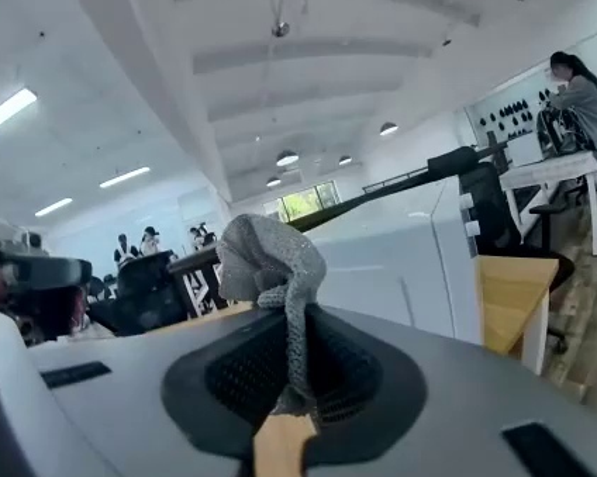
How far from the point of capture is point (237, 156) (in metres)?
5.903

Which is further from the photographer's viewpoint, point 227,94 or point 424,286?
point 227,94

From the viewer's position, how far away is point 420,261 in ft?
0.713

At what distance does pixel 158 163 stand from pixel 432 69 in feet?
25.068

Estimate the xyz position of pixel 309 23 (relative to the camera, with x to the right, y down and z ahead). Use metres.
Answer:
(0.143, -3.307, 2.274)

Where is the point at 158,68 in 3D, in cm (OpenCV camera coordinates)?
(-87.8, -99.2, 90.1)

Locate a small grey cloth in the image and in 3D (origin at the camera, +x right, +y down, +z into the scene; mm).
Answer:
(265,258), at (-18, 11, 114)

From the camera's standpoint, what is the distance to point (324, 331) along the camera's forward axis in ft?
0.302

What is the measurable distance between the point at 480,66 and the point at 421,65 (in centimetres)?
171.9

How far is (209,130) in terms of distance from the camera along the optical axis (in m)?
4.229

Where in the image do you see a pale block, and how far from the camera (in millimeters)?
[411, 266], 226 millimeters

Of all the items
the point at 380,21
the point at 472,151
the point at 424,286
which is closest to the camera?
the point at 424,286

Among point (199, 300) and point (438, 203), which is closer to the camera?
point (438, 203)

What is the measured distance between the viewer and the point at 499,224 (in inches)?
40.09

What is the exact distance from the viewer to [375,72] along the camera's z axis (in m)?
3.994

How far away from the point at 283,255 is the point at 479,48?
6.045m

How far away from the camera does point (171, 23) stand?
1.593m

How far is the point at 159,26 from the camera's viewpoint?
1.549m

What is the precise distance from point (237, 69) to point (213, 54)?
20.87 inches
